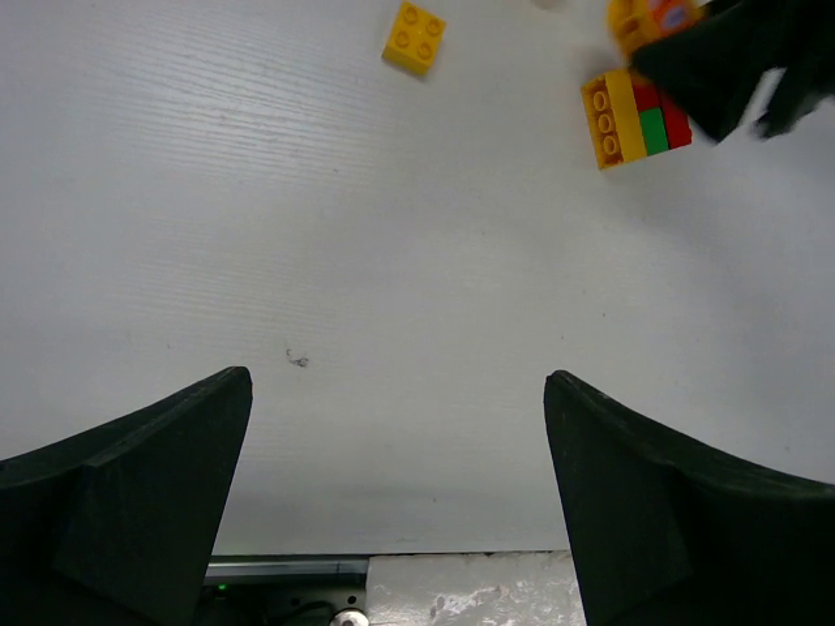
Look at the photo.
Suppose the green brick near (654, 131) is pushed on its right side, camera view. Does it slide toward the small yellow brick near (415, 35)? yes
Would 'it's to the left of the small yellow brick near (415, 35)' be a correct hint for locating the green brick near (654, 131) in this photo? no
Measuring distance in pixels from the image's bottom edge, which of the green brick near (654, 131) or the small yellow brick near (415, 35) is closer? the green brick
